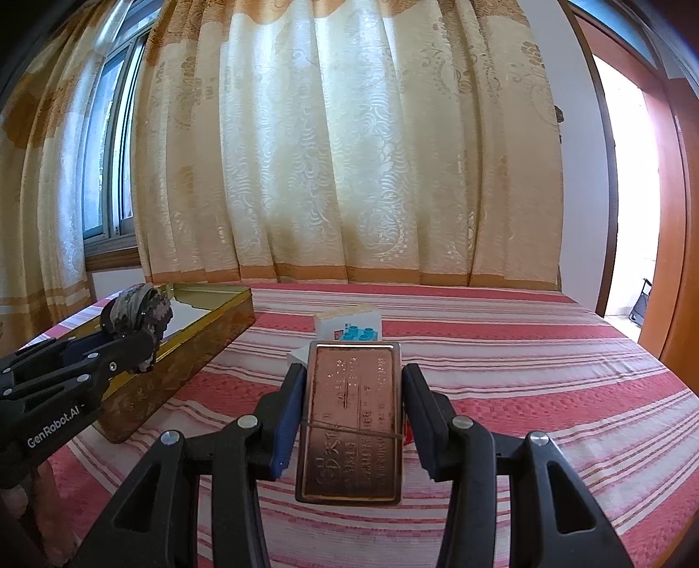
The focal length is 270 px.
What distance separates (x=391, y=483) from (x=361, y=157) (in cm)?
51.9

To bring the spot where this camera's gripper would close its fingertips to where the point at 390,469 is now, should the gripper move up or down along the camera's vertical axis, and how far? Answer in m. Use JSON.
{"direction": "down", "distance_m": 0.026}

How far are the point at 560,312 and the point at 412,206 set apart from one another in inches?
14.16

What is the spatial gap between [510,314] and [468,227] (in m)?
0.20

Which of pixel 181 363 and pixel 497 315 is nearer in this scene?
pixel 181 363

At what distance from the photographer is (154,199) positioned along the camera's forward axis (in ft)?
1.65

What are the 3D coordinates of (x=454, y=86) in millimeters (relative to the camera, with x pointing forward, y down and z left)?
(374, -424, -199)

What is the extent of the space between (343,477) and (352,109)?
0.56m

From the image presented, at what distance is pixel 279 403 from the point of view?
8.6 centimetres

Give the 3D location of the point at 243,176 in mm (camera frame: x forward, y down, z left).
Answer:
(475, -255, 224)

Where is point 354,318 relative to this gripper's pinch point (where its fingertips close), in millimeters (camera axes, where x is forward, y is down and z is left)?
(174, -17, -1)

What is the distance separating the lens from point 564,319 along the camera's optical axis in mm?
369

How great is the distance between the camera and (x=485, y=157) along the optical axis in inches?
16.52

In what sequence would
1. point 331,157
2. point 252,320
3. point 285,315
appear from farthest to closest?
point 331,157 > point 285,315 > point 252,320

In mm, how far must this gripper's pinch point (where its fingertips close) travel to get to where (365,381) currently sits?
20

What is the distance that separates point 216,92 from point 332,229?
436 millimetres

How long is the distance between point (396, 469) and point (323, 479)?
0.03 meters

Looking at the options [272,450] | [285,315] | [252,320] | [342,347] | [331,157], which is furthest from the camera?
[331,157]

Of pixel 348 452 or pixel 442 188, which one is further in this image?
pixel 442 188

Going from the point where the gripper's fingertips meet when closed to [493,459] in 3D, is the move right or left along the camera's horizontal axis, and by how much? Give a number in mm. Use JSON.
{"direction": "right", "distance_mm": 37}

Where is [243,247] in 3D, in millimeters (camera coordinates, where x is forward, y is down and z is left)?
(546, -116, 239)

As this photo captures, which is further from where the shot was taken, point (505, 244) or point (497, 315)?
point (505, 244)

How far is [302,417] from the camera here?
100 mm

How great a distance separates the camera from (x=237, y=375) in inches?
9.92

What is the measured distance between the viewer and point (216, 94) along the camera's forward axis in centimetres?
40.8

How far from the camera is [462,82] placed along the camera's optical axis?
373mm

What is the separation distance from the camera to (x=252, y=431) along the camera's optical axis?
7.0cm
